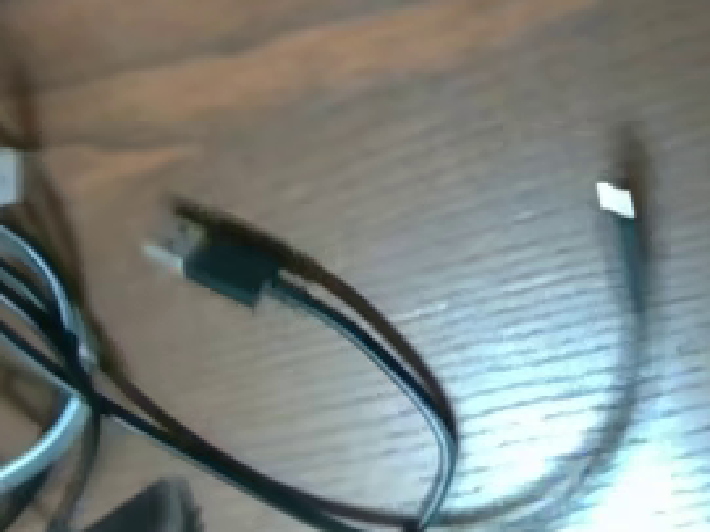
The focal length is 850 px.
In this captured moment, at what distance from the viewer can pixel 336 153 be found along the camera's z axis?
22.1 cm

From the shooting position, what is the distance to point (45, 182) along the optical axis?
0.832 feet

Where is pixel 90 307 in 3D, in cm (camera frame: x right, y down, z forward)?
(-7.4, 1.2, 26.0)

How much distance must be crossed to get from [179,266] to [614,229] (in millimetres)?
119

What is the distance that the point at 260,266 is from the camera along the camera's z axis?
230 mm

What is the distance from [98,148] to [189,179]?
28 mm

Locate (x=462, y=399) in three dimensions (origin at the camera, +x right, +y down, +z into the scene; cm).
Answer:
(2.9, 3.6, 22.7)

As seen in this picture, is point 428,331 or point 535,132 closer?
point 535,132

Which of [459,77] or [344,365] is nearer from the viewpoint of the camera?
[459,77]

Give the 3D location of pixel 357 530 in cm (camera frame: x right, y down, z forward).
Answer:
(0.2, 7.6, 24.9)

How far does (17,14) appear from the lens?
0.795ft

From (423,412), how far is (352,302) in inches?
1.39

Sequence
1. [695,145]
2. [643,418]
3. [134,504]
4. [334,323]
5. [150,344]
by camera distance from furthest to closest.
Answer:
[150,344] > [334,323] > [643,418] > [695,145] > [134,504]

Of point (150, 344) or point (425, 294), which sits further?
point (150, 344)

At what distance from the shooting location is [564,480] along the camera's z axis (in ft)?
0.732

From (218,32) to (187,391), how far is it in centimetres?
10.2

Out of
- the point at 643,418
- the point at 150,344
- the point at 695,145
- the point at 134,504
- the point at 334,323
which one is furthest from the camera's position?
the point at 150,344

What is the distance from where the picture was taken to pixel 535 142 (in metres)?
0.202

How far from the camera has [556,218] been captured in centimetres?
20.5

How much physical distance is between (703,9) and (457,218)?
0.077 meters

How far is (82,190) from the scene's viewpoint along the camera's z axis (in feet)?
0.821

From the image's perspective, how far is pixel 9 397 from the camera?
10.96 inches

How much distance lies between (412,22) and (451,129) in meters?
0.027
